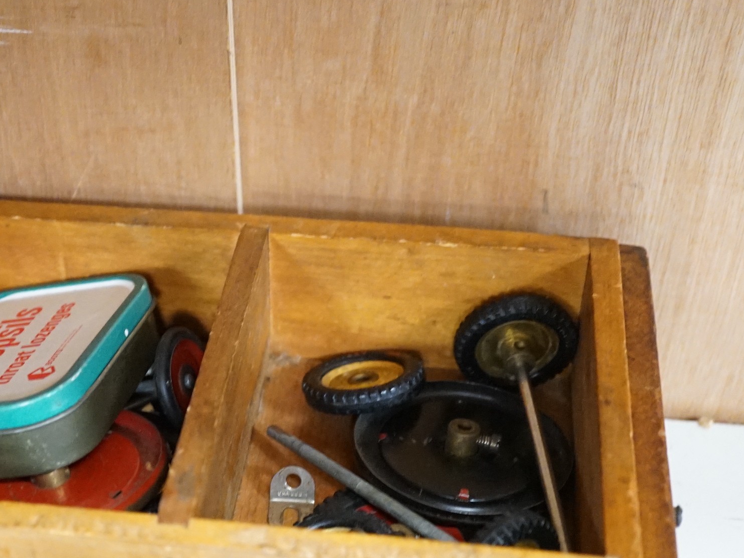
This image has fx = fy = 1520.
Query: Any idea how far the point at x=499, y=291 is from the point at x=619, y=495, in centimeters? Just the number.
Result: 10
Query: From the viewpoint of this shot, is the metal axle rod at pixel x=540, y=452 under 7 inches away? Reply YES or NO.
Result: NO.
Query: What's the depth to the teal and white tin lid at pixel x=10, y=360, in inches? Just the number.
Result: 17
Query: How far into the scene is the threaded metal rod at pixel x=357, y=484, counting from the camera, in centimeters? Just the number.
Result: 42
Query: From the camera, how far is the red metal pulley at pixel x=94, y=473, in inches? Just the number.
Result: 17
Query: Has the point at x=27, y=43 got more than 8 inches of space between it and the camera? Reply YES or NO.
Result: YES.
